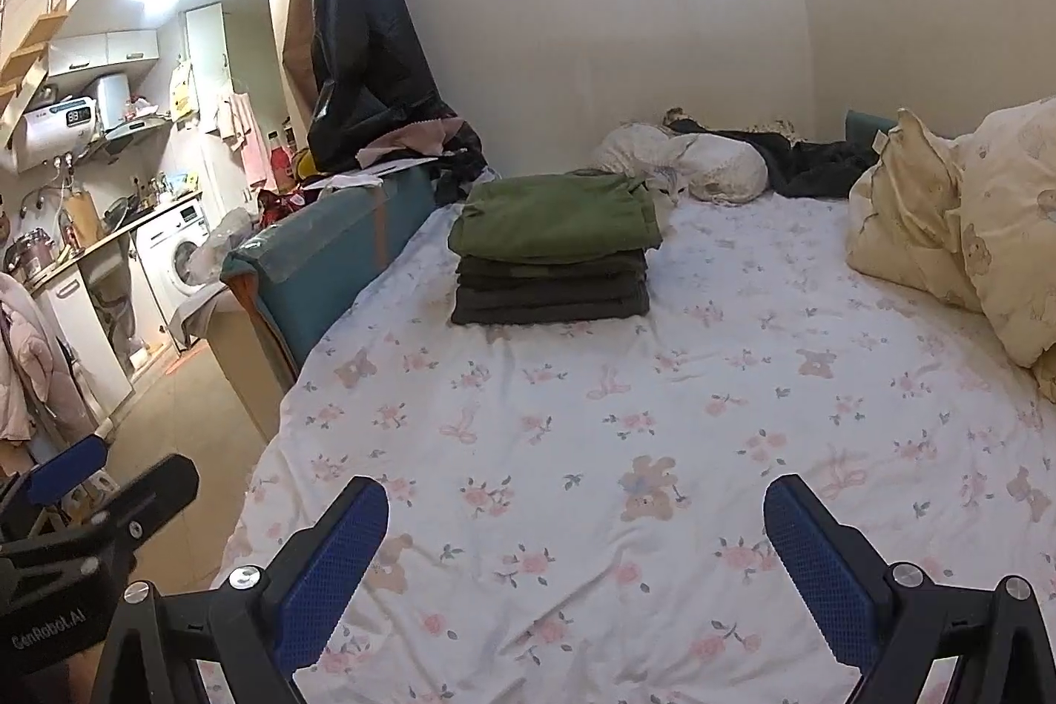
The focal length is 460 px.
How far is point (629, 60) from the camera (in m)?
1.416
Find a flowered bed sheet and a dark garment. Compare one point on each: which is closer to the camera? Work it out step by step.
Flowered bed sheet: pixel (575, 611), depth ≈ 29.4 cm
Dark garment: pixel (636, 303), depth ≈ 62.3 cm
Compare the depths: 29.4 < 62.3
Closer: flowered bed sheet
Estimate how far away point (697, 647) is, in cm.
25.4
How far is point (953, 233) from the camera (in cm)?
49.1
